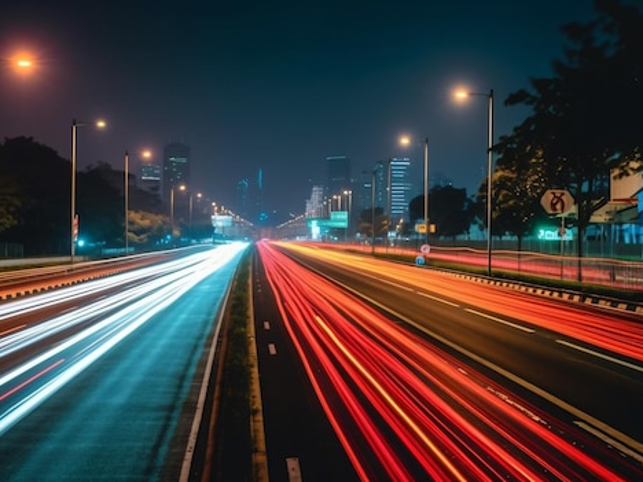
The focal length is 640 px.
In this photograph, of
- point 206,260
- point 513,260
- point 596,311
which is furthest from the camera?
point 206,260

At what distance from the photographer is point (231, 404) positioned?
9.26 metres

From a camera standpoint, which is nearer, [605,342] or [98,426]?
[98,426]

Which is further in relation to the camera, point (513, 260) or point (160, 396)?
point (513, 260)

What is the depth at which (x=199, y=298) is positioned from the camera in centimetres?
2812

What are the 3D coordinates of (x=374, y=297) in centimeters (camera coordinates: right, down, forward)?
(226, 242, 2762)

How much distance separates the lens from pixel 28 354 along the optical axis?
13838 mm

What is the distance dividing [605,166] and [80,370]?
86.2ft

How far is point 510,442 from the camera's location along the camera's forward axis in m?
7.77

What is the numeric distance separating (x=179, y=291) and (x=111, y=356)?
17651 mm

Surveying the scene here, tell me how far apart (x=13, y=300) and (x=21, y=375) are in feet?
56.0

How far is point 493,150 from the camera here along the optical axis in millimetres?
28604

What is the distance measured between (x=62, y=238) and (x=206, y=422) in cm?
6638

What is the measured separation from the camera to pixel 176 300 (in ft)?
89.4

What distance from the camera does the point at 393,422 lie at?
28.4 feet

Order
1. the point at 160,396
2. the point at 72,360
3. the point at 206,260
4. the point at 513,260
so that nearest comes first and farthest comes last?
the point at 160,396 → the point at 72,360 → the point at 513,260 → the point at 206,260

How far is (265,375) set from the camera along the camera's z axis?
11.7 meters

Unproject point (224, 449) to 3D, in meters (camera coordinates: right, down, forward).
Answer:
(-1.12, 2.42, 7.37)

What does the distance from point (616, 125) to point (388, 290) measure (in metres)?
12.7

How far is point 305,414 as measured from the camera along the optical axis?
9.13 meters

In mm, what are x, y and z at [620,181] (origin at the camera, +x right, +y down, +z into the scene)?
(23430, -4639, 51535)

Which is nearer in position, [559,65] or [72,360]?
[72,360]

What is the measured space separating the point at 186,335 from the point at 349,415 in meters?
9.05
